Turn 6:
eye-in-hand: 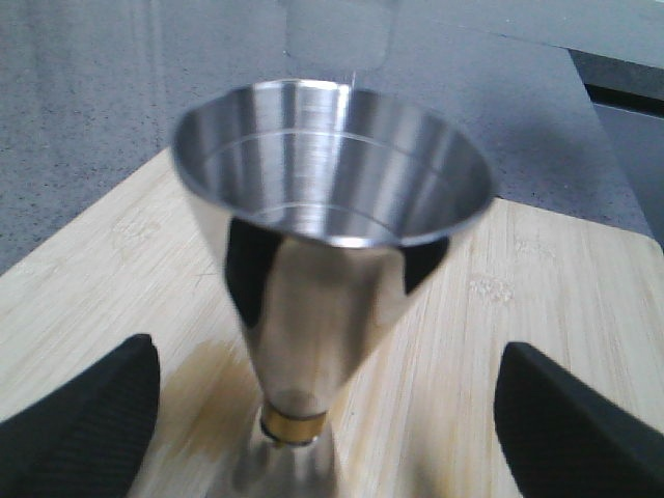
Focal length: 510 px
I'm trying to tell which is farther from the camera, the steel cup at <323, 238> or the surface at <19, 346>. the surface at <19, 346>
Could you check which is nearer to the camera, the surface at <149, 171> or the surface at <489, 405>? the surface at <489, 405>
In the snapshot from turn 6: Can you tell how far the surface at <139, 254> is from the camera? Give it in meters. 0.219 metres
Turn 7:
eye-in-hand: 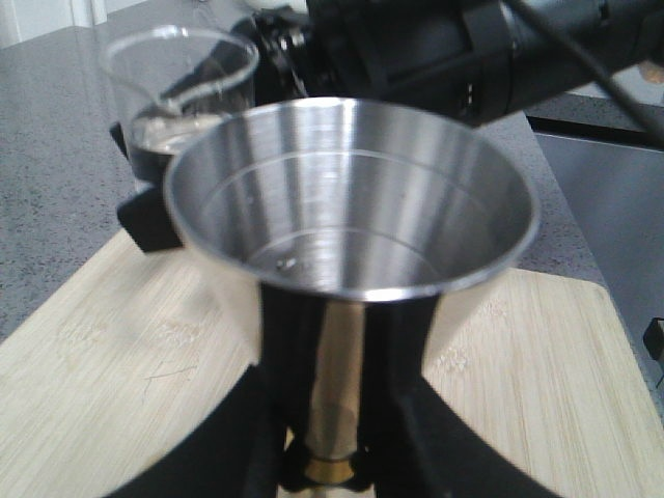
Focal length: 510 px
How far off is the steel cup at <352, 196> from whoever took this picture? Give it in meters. 0.090 metres
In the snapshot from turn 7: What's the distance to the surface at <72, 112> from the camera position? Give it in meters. 0.479 metres
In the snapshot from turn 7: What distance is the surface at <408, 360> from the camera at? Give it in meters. 0.063 metres
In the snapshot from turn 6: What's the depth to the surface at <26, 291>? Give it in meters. 0.194 metres
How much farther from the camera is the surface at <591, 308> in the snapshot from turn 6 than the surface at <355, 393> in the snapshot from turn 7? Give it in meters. 0.164 metres
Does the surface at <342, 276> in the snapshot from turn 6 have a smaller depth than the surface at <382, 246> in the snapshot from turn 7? yes
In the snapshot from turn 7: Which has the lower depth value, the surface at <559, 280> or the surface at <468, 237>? the surface at <468, 237>
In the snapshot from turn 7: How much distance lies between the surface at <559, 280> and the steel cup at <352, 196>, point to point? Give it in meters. 0.241 metres
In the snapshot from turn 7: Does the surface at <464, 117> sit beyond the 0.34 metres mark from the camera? no
